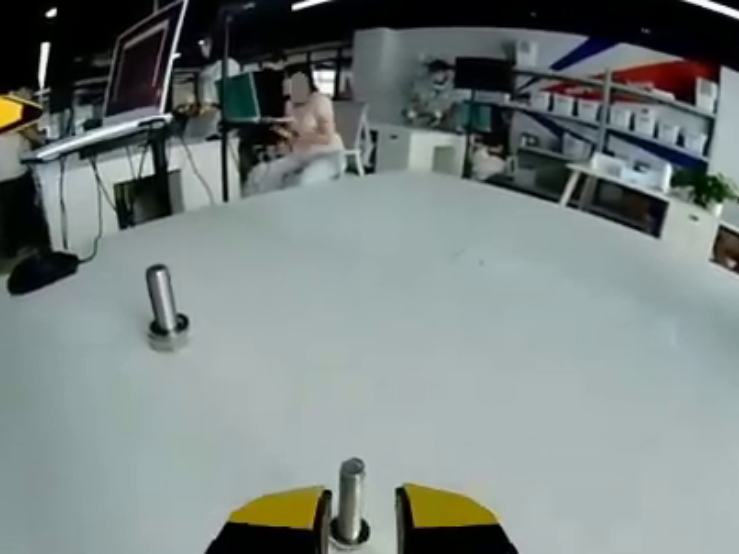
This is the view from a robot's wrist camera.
line length the surface at (644, 551) to the surface at (55, 512) - 32 cm
depth of the surface at (55, 512) - 13 cm
Euclidean the surface at (672, 257)–the surface at (420, 470) - 80 cm
the surface at (472, 402) to the surface at (433, 320) straight line - 11 cm
